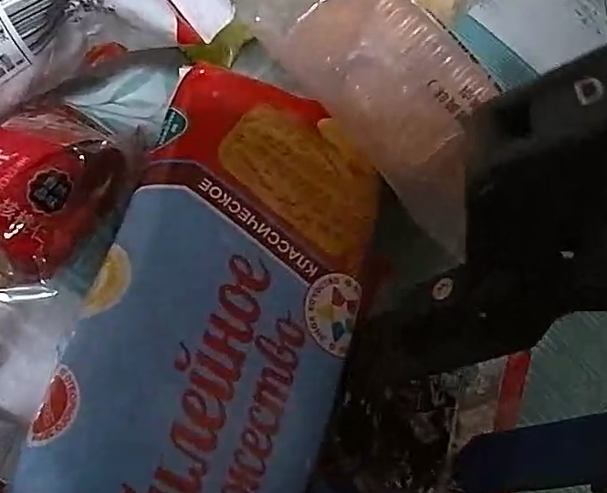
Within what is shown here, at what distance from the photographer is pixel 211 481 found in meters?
0.10

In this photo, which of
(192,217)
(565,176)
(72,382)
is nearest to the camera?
(565,176)

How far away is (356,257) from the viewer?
136mm

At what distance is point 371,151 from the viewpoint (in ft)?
0.45

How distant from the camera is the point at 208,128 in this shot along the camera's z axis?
0.13 meters

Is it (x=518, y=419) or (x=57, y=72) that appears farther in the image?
(x=518, y=419)

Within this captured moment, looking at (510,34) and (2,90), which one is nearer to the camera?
(2,90)

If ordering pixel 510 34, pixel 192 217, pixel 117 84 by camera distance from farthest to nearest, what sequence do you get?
pixel 510 34
pixel 117 84
pixel 192 217

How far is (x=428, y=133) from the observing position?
12.8 cm

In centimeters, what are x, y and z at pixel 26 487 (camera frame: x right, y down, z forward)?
(-5.1, 4.6, 9.0)

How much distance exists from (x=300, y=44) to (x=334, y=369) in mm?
75

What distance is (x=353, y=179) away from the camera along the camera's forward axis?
0.14 meters

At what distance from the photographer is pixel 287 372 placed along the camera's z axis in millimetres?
117

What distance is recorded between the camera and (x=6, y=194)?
0.380 ft

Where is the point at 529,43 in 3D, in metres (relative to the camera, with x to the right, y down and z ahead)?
(0.133, -0.113, 0.283)

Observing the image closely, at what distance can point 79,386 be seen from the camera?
100 mm

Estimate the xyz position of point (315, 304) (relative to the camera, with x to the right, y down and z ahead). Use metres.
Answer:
(0.003, 0.013, 0.126)

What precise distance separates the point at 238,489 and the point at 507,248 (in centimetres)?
6.9

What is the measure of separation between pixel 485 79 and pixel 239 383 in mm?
91

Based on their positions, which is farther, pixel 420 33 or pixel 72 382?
pixel 420 33

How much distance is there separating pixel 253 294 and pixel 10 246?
0.185 feet

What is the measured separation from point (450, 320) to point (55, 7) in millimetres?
116

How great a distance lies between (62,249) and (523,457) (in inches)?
5.34
